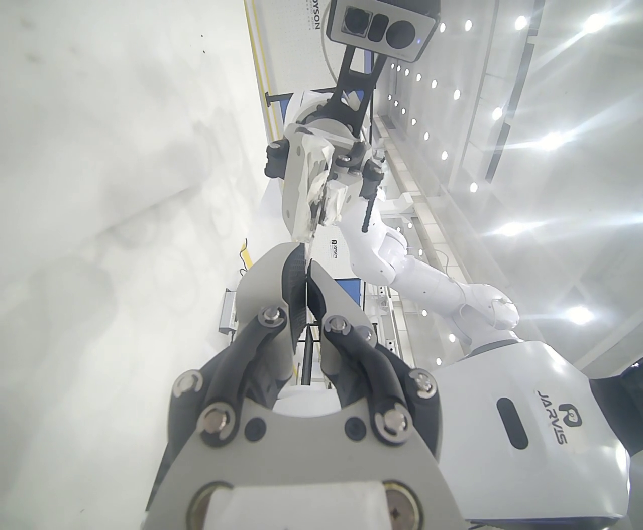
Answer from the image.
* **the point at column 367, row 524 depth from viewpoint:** 4.4cm
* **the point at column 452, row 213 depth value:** 519.9cm
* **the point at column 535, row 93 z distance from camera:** 315.4cm
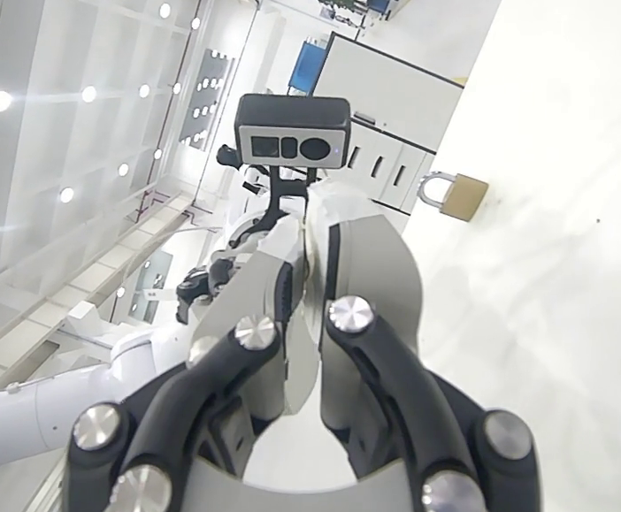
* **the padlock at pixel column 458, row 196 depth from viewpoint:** 44.5cm
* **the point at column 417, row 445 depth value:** 7.0cm
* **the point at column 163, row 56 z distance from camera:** 577.1cm
